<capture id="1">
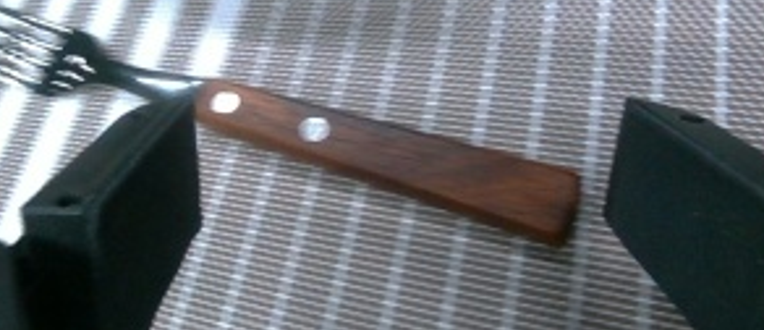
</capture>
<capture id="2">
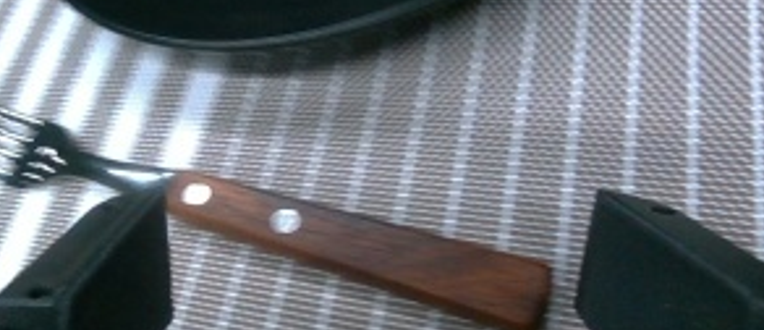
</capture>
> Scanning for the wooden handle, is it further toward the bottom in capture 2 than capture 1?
yes
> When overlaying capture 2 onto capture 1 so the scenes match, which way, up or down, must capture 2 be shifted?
up
